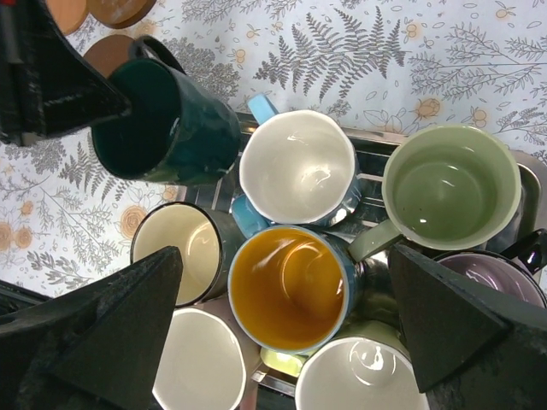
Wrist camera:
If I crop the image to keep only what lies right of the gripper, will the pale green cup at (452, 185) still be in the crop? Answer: yes
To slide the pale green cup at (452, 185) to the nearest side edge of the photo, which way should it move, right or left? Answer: right
